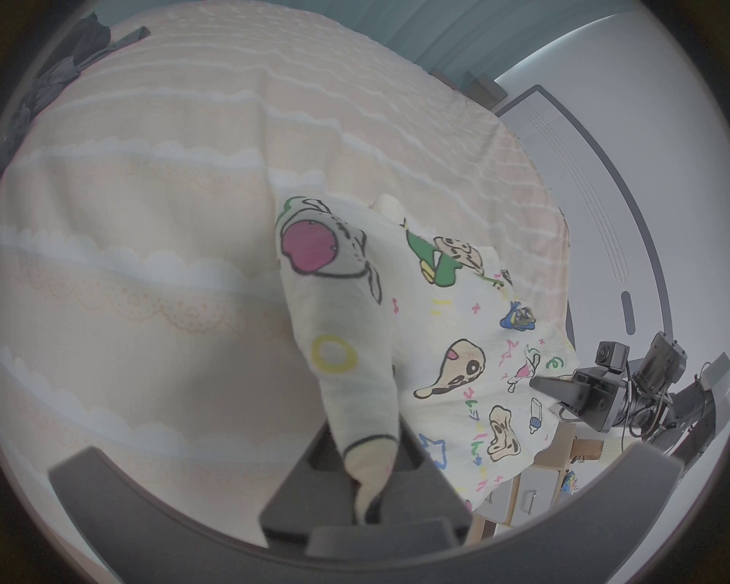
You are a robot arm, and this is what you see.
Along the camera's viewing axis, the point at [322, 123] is 141 mm out.
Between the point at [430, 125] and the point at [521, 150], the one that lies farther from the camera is the point at [521, 150].
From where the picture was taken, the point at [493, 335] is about 122 mm away.
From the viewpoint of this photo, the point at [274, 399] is 80 mm away.
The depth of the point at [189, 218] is 77 mm.
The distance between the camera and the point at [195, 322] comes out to 71 mm.
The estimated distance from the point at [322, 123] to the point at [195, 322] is 183 mm.
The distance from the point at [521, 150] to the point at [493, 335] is 770 mm.
